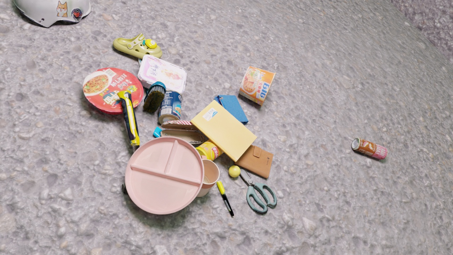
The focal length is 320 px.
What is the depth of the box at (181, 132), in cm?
110.6
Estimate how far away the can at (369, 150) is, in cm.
139.6
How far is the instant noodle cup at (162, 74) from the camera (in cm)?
120.9
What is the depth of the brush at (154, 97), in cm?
111.1
